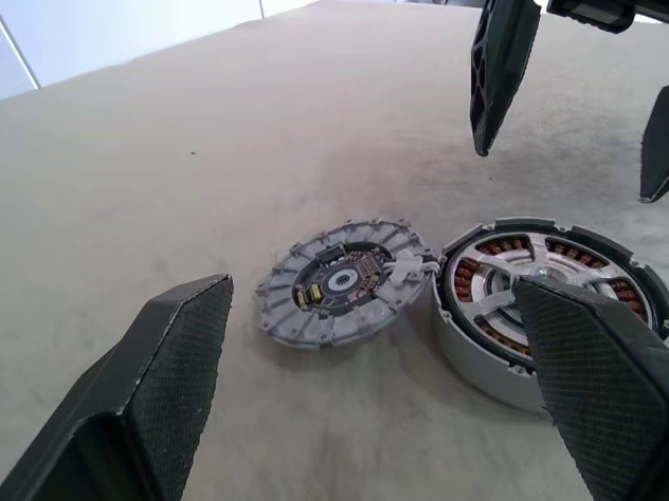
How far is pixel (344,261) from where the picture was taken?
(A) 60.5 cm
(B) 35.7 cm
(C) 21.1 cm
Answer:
C
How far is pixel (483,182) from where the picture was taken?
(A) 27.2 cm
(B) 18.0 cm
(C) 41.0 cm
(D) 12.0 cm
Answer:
A
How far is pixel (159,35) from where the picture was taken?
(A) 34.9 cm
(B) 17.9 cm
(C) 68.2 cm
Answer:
C
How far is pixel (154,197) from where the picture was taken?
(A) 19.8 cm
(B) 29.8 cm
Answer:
B
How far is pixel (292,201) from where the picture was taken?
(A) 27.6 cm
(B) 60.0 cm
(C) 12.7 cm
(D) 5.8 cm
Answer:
A
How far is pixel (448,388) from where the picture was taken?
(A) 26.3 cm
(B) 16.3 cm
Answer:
B
